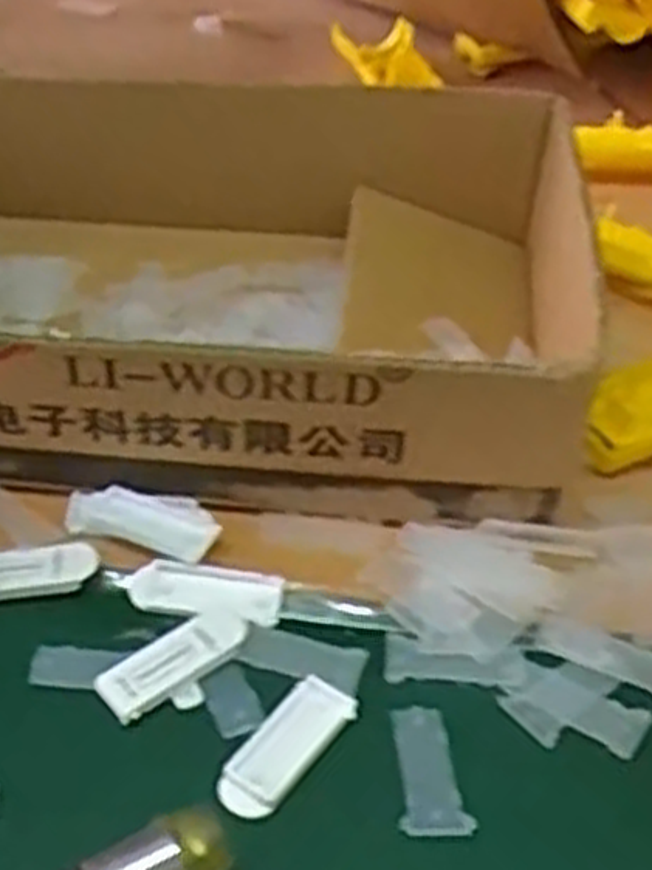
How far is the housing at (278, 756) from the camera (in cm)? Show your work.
Edge pixels: (337, 688), (229, 812)
Actual size ≈ 5.5 cm
Apparent size = √((337 − 229)² + (812 − 688)²) = 164 px
Focal length ≈ 1210 px
Distance from the camera = focal length × actual size ÷ apparent size = 1210 × 5.5 ÷ 164 = 40.6 cm
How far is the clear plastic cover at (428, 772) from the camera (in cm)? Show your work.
Edge pixels: (428, 707), (439, 838)
Actual size ≈ 4.4 cm
Apparent size = √((439 − 428)² + (838 − 707)²) = 131 px
Distance from the camera = focal length × actual size ÷ apparent size = 1210 × 4.4 ÷ 131 = 40.6 cm
